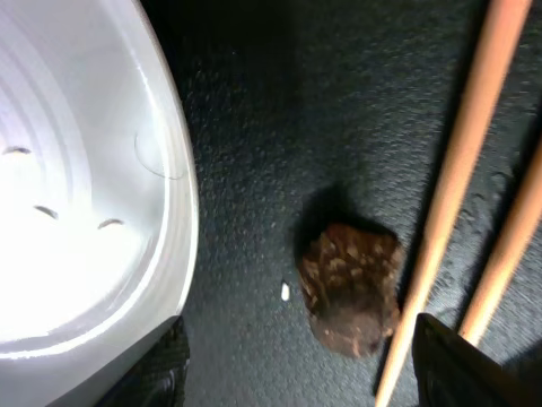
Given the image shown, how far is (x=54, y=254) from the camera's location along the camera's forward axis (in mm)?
121

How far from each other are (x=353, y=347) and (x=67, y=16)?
0.374ft

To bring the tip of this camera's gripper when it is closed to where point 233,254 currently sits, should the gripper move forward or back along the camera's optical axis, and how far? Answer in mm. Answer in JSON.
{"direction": "forward", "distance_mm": 29}

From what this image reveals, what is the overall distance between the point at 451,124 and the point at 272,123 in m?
0.050

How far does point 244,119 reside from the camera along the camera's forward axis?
104 millimetres

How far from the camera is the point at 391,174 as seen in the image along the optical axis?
107 mm

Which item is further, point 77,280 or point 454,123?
point 77,280

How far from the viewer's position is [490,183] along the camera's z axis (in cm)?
10.6

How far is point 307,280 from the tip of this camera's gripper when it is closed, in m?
0.021

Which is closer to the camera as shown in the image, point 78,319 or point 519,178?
point 519,178

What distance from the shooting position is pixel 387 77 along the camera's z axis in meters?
0.096

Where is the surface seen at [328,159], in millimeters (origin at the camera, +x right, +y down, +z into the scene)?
(17, -13, 107)

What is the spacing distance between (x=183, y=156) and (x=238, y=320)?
0.064 meters

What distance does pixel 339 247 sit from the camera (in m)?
0.107

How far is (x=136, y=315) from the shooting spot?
5.20 inches

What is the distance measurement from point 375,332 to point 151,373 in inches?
2.41

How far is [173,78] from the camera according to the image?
10.0cm

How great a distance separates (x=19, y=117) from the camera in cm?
10.1

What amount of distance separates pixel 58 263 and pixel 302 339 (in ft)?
0.285

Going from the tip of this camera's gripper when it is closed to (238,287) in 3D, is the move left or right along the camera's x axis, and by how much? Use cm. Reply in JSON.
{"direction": "left", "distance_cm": 1.9}

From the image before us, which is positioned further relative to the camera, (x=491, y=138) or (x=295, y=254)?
(x=295, y=254)

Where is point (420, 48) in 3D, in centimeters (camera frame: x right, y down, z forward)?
(3.9, -4.1, 9.2)

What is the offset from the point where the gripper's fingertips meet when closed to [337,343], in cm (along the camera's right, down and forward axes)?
(1.2, 0.8, 1.3)

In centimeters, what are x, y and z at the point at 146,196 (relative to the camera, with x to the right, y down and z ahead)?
(-3.7, -0.2, 11.2)

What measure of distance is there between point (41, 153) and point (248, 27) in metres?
0.066
